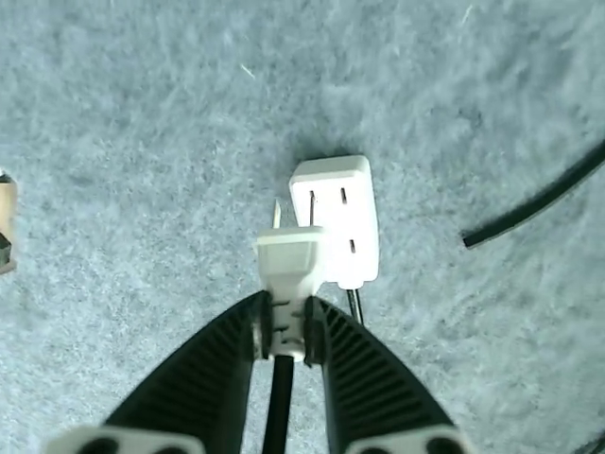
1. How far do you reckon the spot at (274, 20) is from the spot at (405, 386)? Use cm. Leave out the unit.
13.0
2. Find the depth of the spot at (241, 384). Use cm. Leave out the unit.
9.5
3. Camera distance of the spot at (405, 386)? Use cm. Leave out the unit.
8.9
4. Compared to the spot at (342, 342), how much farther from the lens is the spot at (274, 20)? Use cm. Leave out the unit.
5.1
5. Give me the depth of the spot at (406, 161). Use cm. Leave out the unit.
16.9
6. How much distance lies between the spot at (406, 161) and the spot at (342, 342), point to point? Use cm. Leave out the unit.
9.0
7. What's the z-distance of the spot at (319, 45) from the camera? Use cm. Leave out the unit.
15.6
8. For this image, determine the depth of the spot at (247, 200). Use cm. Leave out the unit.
18.6
